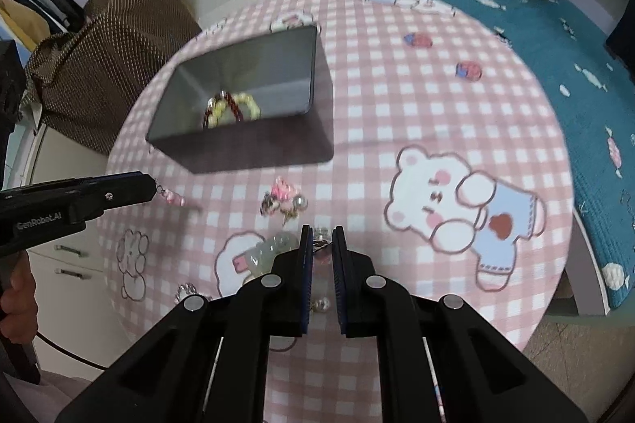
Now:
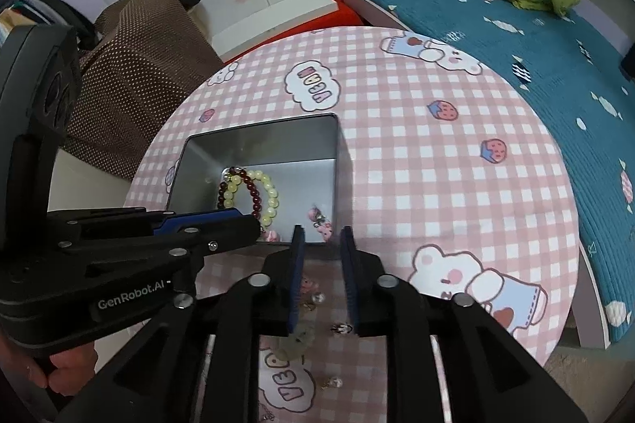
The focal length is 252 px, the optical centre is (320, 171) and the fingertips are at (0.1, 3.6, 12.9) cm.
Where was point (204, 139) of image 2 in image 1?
[193, 64]
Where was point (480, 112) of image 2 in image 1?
[453, 42]
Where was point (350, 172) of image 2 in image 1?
[330, 88]
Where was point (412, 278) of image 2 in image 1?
[396, 180]
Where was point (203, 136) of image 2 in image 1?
[192, 60]
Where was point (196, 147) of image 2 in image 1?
[185, 72]
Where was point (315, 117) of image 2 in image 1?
[296, 28]
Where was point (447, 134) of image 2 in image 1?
[422, 57]
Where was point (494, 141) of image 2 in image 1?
[469, 64]
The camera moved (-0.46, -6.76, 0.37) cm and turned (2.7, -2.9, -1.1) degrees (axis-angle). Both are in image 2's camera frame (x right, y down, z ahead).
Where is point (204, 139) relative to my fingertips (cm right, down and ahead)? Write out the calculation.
Same point in image 1: (193, 64)
Lens distortion: too large to triangulate
Depth: about 21.0 cm
Right of the camera: about -10.6 cm
Down from the camera: about -2.9 cm
From the fingertips = (right, down, depth) - fingertips = (-10.6, -2.9, 21.0) - (0.1, 3.6, 12.9) = (-10.7, -6.5, 8.1) cm
Between the fingers? no
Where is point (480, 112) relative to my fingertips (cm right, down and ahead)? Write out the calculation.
Same point in image 1: (453, 42)
Lens distortion: too large to triangulate
Depth: about 21.7 cm
Right of the camera: about 16.5 cm
Down from the camera: about -6.1 cm
From the fingertips = (right, down, depth) - fingertips = (16.5, -6.1, 21.7) - (0.1, 3.6, 12.9) = (16.4, -9.7, 8.8) cm
Between the fingers? no
